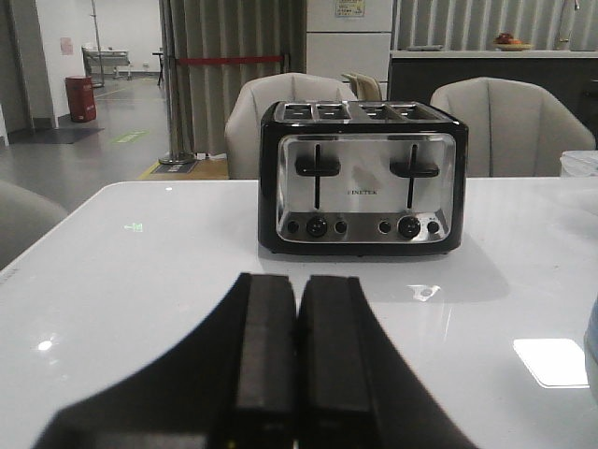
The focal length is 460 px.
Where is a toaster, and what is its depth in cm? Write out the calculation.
Location: (362, 178)
Opposite edges: (260, 176), (465, 179)
Apparent size = sqrt((465 - 260)^2 + (179 - 176)^2) = 205 px
True size ≈ 25.0 cm
Depth = focal length * true size / apparent size = 460 * 25.0 / 205 = 56.1 cm
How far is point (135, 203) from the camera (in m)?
0.796
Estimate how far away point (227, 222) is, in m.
0.716
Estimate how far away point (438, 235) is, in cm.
57.5
